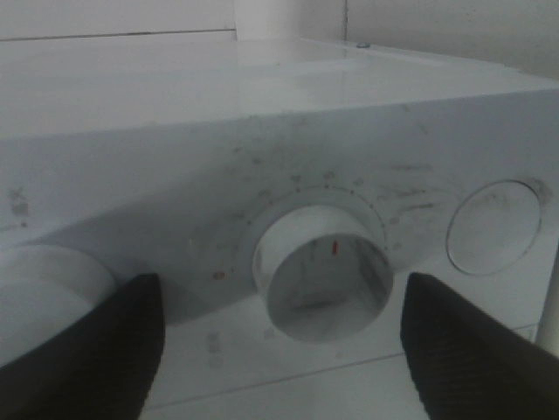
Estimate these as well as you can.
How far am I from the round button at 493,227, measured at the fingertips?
Something like 7.7cm.
